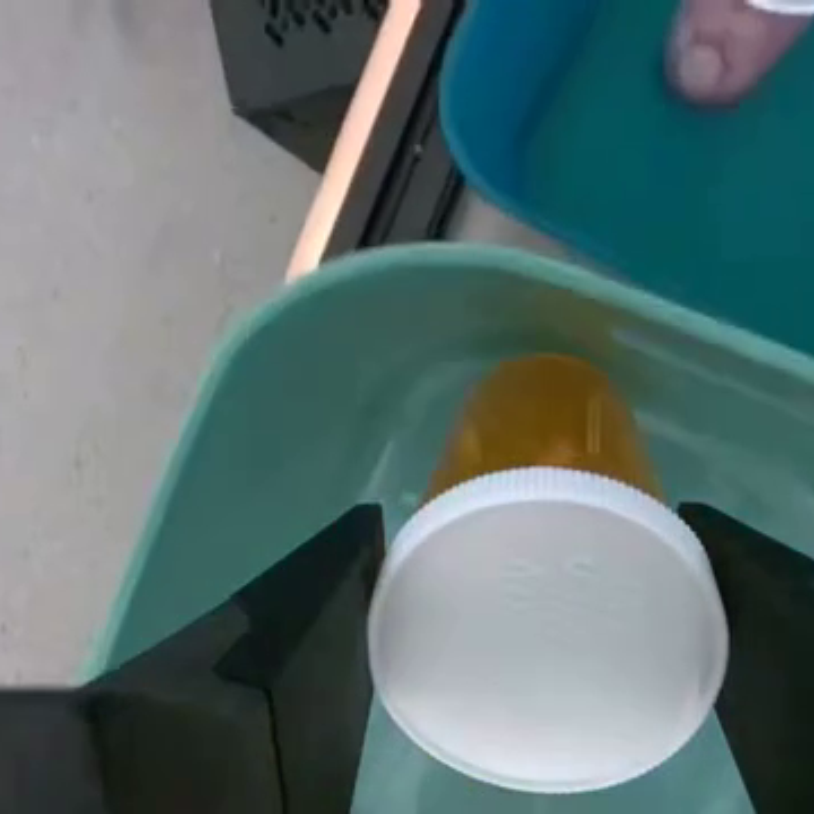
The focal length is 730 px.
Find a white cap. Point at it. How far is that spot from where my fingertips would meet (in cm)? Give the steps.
Where the fingertips would meet: at (537, 541), depth ≈ 11.0 cm
White cap: at (550, 641), depth ≈ 8.5 cm
Forward = object depth − fingertip depth = 8.5 − 11.0 = -2.5 cm
Right of the fingertips ≈ -0.1 cm
Down from the fingertips ≈ 0.7 cm
Total distance = √(forward² + right² + down²) = √((-2.5)² + (-0.1)² + 0.7²) = 2.6 cm
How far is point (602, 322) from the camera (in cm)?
10.4
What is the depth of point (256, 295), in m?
1.02
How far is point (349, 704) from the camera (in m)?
0.08
